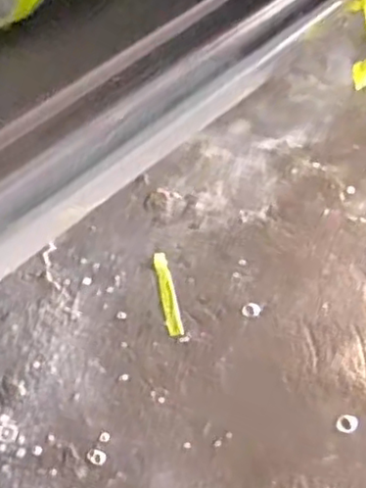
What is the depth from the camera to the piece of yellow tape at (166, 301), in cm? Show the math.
Edge pixels: (158, 252), (178, 339)
True span parallel to the image plane ≈ 10.8 cm
Apparent span = √((178 - 158)² + (339 - 252)²) = 89 px
Focal length ≈ 660 px
Depth = focal length · true span / apparent span = 660 · 10.8 / 89 = 80.1 cm
